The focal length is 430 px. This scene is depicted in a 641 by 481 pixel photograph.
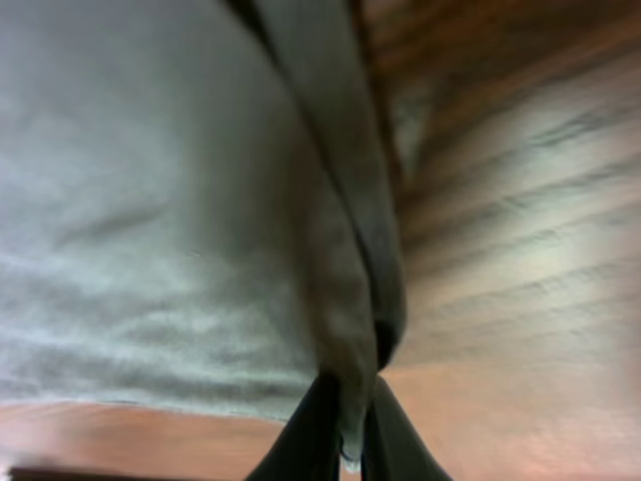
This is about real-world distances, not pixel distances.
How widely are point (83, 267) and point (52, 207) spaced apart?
0.065ft

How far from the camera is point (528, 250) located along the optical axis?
7.1cm

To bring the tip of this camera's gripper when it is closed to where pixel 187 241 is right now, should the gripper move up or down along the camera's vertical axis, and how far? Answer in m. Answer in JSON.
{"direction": "up", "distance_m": 0.034}

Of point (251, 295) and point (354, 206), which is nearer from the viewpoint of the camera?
point (354, 206)

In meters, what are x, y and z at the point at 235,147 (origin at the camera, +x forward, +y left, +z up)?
(0.068, 0.013, 0.014)

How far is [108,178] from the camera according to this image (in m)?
0.08

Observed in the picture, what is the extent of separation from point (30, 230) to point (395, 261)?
0.08 m

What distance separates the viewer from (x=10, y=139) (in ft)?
0.26

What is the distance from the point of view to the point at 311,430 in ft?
0.22

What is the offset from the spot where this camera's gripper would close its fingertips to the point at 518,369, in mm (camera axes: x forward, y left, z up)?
(7, -42, 3)

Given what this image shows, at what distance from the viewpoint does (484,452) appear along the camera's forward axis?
0.15 meters

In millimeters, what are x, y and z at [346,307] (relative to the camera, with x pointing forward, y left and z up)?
(91, -6, -14)

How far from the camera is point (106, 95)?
0.07 m

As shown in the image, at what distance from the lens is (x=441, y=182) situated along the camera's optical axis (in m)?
0.07

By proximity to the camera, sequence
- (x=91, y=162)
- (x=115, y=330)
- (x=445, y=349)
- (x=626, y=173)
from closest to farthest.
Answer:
(x=626, y=173) → (x=91, y=162) → (x=445, y=349) → (x=115, y=330)

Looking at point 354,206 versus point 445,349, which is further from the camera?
point 445,349

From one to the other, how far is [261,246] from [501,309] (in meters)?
0.05

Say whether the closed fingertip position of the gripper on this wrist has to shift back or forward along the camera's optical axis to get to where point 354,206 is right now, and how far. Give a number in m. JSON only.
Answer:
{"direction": "back", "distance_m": 0.022}

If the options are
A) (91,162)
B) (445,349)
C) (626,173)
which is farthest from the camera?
(445,349)

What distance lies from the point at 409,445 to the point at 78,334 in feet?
0.37

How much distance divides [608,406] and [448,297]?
6.1cm

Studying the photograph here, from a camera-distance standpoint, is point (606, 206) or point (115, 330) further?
point (115, 330)

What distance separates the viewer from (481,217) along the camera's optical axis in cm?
6.9

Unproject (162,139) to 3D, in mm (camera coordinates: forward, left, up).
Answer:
(70, 25, 16)

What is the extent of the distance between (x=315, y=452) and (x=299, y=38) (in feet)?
0.18

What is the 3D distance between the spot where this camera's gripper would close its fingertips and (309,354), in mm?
16

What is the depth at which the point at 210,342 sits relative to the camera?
0.385 ft
